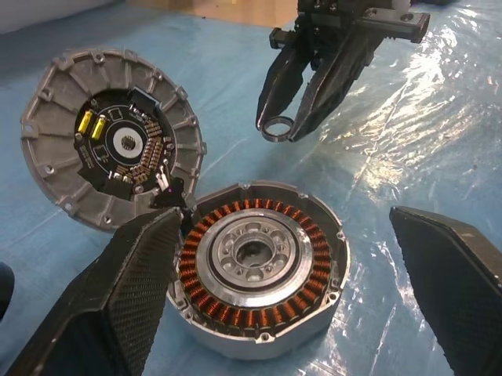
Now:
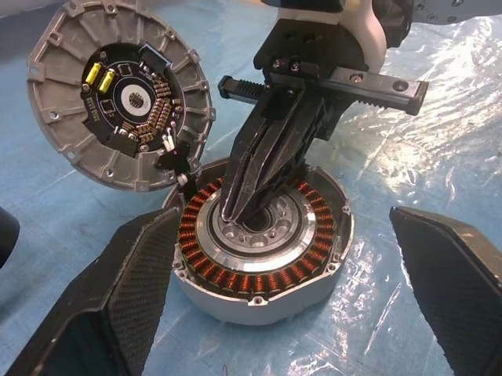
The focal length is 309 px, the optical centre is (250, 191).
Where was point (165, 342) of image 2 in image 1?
out of view
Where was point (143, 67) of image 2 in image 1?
[133, 109]
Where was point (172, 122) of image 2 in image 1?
[165, 160]
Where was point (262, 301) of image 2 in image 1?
[269, 338]
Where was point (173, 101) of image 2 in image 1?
[164, 139]
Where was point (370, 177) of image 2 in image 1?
[358, 197]
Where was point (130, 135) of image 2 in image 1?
[125, 178]
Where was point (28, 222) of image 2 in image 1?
[21, 267]
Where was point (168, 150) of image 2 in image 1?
[162, 188]
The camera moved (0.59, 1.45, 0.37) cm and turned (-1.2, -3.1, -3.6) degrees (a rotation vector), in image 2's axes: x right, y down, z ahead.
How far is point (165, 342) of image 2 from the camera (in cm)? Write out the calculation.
Same point in image 1: out of view, so can't triangulate
Estimated depth ~ 14.3 cm
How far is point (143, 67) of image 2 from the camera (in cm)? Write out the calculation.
Same point in image 1: (133, 109)
Lens distortion: small
Corrected for the turn = (133, 109) rotated by (1.2, 3.1, 3.6) degrees = (157, 97)
Parallax in y = 97 - 67 = 30 px
Pixels from centre = 97 - 191 = -94 px
Depth = (focal length * move down - pixels from centre * move ahead) / parallax = (309 * 1.45 - (-94) * 0.37) / 30 = (448.05 - (-34.78)) / 30 = 482.83 / 30 = 16.1 cm
